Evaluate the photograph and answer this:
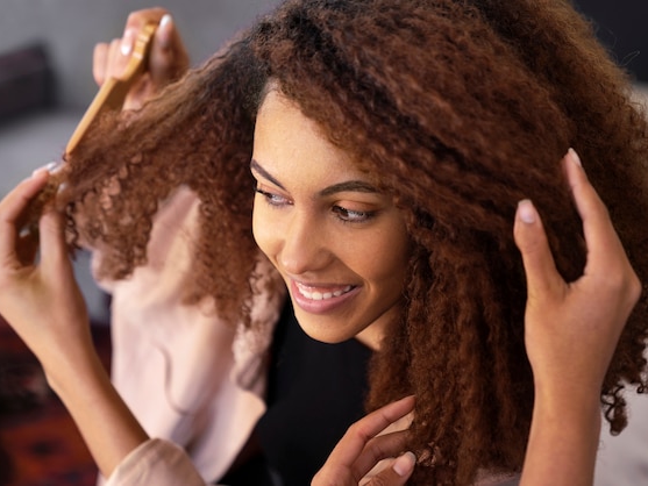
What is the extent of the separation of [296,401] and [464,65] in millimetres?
346

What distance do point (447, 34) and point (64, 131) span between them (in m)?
0.85

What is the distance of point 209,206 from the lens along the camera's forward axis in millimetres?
702

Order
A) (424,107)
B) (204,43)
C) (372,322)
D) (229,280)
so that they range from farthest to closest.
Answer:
(204,43), (229,280), (372,322), (424,107)

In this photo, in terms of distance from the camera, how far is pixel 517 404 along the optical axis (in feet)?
1.81

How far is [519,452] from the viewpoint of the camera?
0.56 m

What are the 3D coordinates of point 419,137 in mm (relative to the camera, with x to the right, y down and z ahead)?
(47, -52, 473)

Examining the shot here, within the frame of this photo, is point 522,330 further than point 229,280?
No

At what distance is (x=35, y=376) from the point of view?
117cm

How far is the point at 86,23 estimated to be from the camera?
4.04ft

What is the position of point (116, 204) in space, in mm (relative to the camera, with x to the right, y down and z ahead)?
(-155, -29, 724)

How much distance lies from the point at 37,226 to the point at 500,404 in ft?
1.15

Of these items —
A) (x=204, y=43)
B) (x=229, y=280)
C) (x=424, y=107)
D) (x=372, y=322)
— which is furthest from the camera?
(x=204, y=43)

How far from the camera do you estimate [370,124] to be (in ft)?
1.56

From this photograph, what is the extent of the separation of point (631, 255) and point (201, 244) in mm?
330

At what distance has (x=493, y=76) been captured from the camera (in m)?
0.47

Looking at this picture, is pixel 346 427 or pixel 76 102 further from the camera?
pixel 76 102

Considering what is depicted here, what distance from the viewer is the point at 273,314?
29.9 inches

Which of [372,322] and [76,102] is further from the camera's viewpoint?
[76,102]

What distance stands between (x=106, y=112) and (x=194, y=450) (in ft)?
1.04

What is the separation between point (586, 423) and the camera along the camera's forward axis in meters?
0.47

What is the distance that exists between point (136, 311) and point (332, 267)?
37cm

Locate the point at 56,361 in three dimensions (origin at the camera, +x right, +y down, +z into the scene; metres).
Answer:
(-0.18, 0.08, 0.67)
